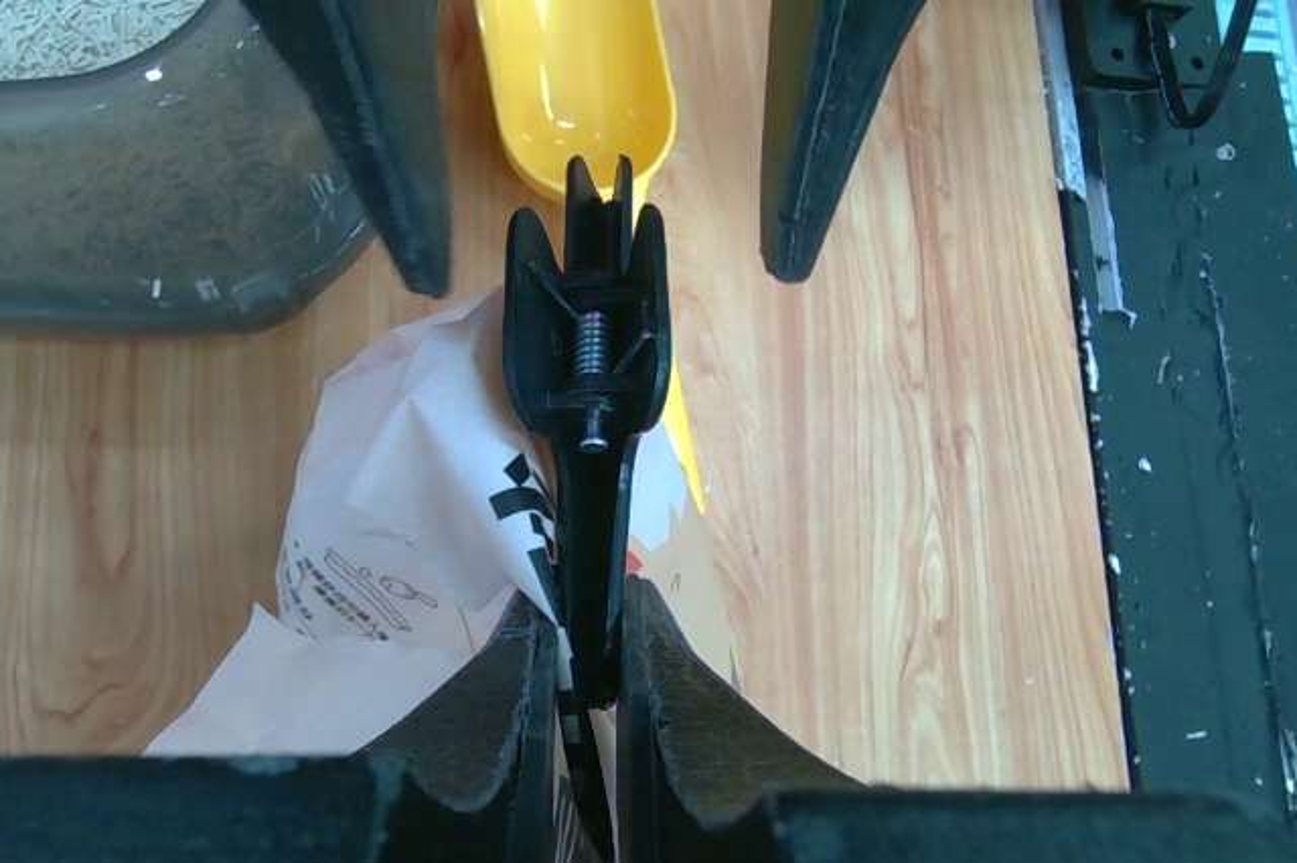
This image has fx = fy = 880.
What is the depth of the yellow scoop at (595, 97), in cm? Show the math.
Actual span ≈ 5.9 cm
Endpoints: (493, 100), (673, 96)
Span in the image = sqrt((673 - 493)^2 + (100 - 96)^2) = 180 px
Distance from the camera = focal length * actual span / span in the image = 880 * 5.9 / 180 = 28.8 cm
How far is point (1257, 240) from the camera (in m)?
0.376
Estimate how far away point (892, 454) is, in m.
0.331
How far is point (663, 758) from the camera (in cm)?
7.8
